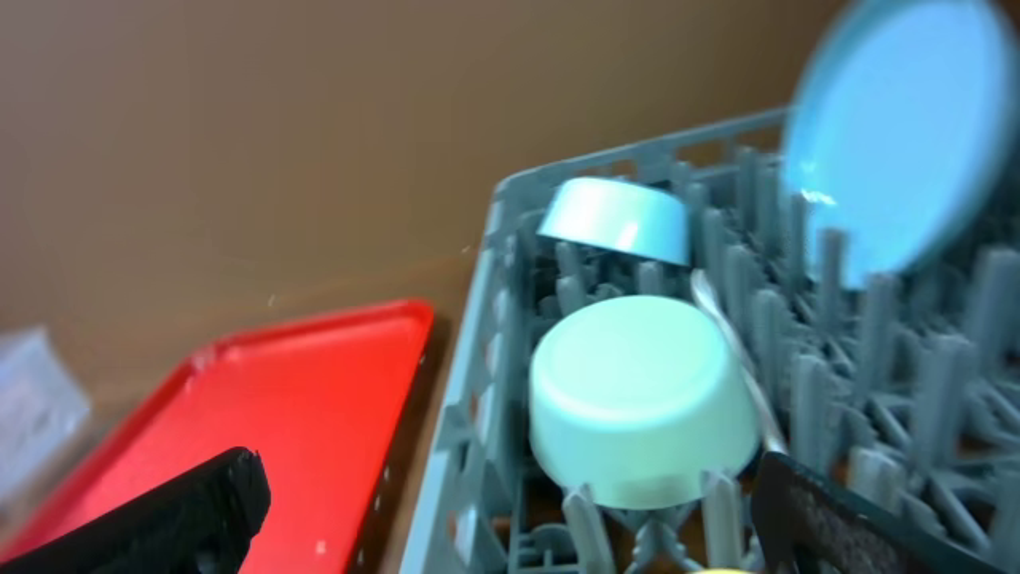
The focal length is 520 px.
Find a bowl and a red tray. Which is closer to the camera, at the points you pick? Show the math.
Bowl: at (639, 397), depth ≈ 22.3 cm
Red tray: at (239, 431), depth ≈ 44.6 cm
Comparison: 22.3 < 44.6
Closer: bowl
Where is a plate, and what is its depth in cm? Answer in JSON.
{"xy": [901, 136], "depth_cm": 31.7}
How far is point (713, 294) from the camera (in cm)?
36.1
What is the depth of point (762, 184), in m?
0.415
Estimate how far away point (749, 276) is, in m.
0.329
